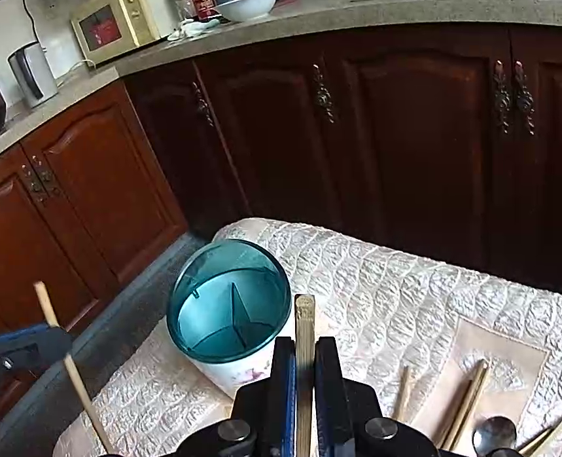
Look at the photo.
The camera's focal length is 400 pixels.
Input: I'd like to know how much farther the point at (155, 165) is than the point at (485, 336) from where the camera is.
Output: 110.2 centimeters.
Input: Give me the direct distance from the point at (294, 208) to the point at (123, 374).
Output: 80.3 centimeters.
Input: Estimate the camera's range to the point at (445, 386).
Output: 35.0 centimeters.
